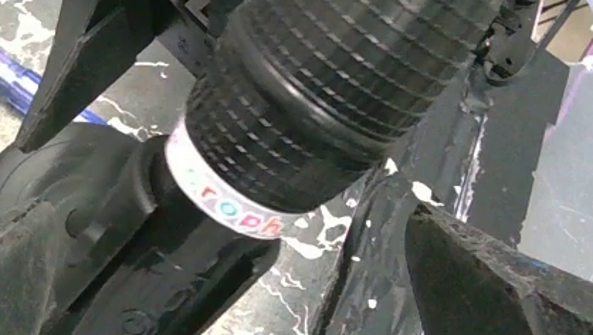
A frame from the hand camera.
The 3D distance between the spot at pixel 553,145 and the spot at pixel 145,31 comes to 15 in.
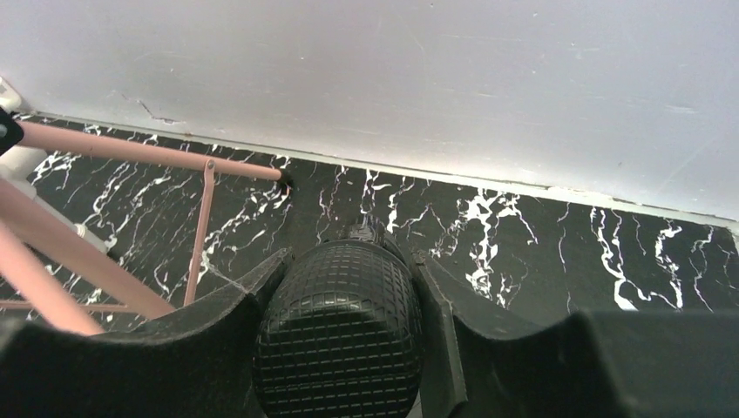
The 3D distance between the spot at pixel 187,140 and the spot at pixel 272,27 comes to 9 in.
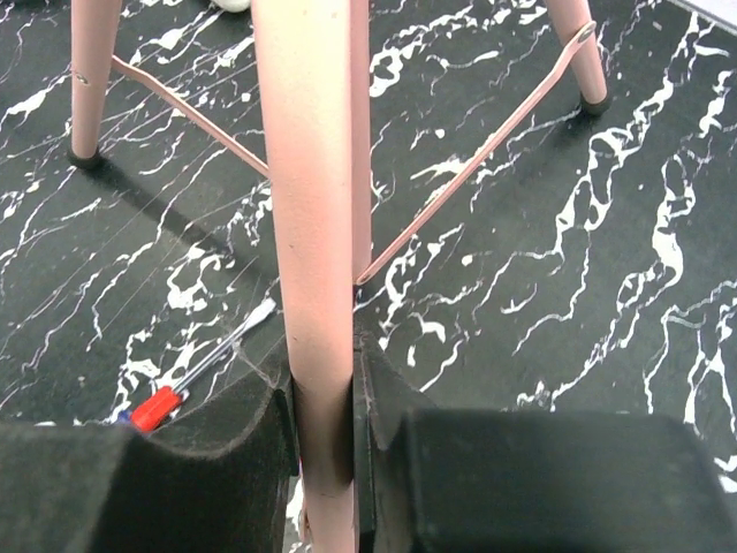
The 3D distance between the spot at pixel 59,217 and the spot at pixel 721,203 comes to 17 in.
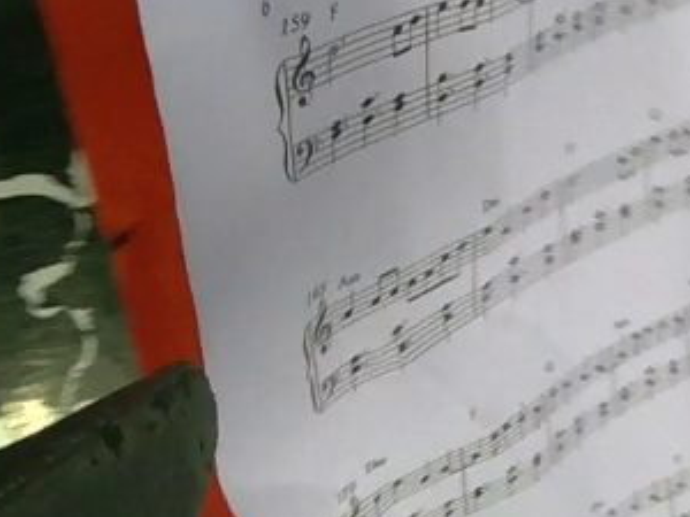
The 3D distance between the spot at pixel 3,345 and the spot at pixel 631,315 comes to 6 in.
